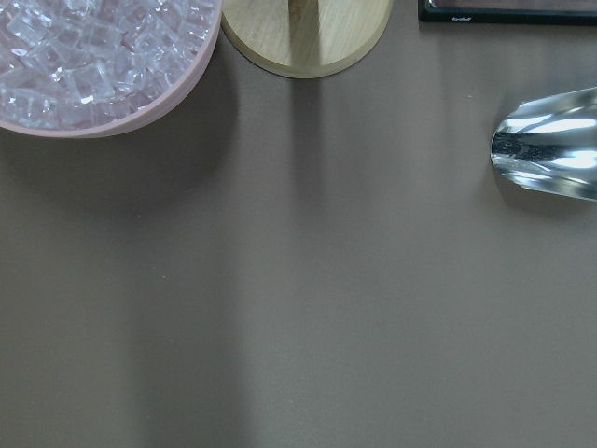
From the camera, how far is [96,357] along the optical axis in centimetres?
35.6

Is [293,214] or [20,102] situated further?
[293,214]

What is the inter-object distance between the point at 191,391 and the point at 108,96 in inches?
9.41

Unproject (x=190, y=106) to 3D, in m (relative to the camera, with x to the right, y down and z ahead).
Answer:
(-0.092, -0.098, 0.364)

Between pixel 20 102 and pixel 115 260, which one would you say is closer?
pixel 20 102

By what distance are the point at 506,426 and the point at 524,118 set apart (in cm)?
26.0

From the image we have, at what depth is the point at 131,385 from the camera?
1.169 ft

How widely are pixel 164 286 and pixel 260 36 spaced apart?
0.727ft

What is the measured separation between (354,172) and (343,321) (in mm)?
127

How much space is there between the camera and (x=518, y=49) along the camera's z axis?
1.230 ft

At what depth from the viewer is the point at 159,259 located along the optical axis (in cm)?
36.0

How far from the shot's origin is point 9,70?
0.988 feet

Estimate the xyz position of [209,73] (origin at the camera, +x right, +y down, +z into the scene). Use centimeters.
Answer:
(-7.6, -12.6, 36.5)

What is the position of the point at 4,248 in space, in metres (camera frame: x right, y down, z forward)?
(-0.244, 0.022, 0.355)

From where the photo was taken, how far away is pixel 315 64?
358 millimetres

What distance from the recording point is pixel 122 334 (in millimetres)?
357

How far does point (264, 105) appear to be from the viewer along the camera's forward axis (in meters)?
0.366

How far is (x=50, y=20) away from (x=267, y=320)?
0.921 feet

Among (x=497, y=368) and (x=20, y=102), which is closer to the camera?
(x=20, y=102)

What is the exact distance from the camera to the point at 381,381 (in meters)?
0.364

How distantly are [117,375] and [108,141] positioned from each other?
0.639 ft
